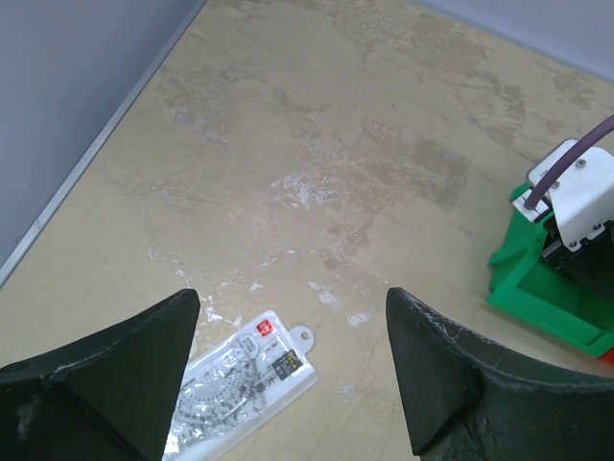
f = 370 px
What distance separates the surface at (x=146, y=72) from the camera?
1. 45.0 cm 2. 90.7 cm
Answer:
1. 45.0 cm
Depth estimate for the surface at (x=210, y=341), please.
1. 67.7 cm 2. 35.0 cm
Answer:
2. 35.0 cm
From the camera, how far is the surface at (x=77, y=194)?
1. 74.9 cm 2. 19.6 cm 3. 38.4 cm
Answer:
3. 38.4 cm
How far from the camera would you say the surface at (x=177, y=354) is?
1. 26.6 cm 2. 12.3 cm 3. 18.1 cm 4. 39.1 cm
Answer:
2. 12.3 cm
